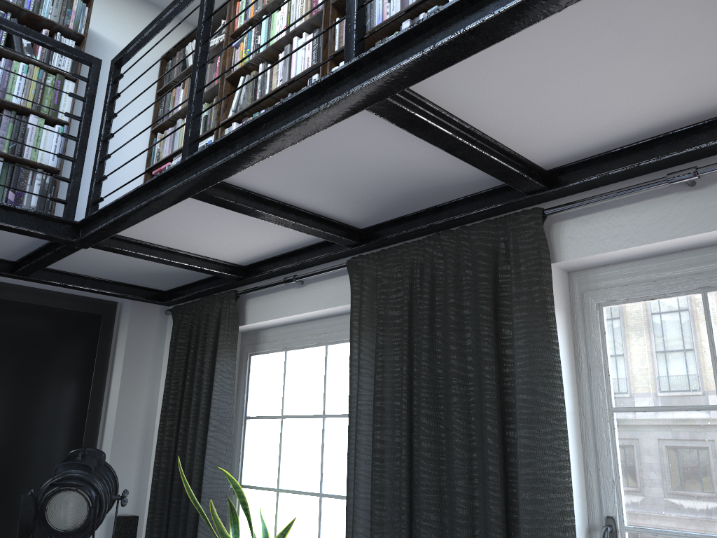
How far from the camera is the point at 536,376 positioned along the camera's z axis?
1.91 meters

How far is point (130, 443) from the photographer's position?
11.9ft

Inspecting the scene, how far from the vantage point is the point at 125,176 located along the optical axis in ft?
13.0

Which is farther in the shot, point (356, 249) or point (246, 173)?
point (356, 249)

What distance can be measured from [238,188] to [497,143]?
950mm

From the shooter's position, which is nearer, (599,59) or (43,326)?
(599,59)

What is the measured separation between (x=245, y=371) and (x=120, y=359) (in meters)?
0.87

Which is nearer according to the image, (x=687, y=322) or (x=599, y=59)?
(x=599, y=59)

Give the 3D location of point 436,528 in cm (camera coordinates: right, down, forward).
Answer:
(26, 94, 205)

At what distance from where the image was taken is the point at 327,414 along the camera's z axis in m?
2.90

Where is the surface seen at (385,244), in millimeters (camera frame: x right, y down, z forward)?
(115, 3, 2646)

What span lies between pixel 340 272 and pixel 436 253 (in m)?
0.65

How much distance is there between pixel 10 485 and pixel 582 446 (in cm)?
292

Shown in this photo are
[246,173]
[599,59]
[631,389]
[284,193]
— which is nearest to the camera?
[599,59]

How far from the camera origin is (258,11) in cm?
345

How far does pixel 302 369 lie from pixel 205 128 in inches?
59.9

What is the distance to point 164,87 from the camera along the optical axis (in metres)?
4.15

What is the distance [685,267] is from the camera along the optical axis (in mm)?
1893

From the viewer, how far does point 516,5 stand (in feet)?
3.93

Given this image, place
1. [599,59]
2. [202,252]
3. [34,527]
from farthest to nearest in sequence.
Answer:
[202,252]
[34,527]
[599,59]

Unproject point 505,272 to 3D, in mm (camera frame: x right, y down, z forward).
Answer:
(502, 96, 2115)

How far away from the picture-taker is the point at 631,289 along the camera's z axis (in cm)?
198

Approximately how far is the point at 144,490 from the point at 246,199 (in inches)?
87.9
